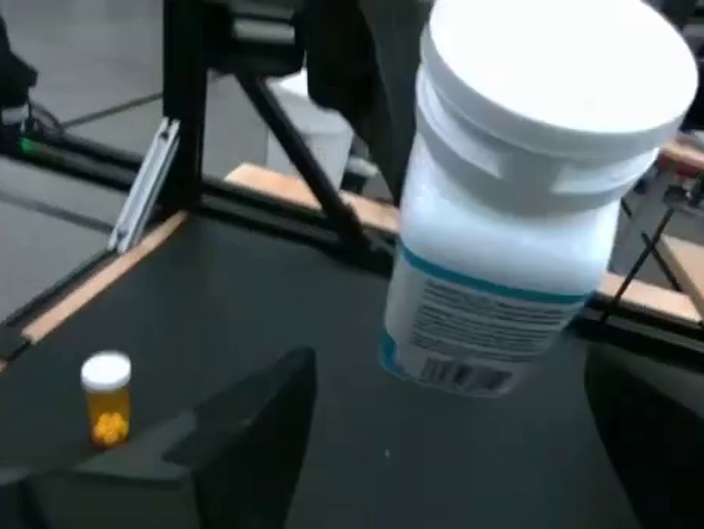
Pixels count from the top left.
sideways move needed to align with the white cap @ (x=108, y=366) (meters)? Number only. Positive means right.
-0.194
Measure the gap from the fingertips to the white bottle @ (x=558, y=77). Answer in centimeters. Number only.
6.3
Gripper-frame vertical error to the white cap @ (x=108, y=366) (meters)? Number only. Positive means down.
0.103
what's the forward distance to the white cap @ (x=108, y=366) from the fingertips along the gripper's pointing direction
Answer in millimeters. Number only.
171
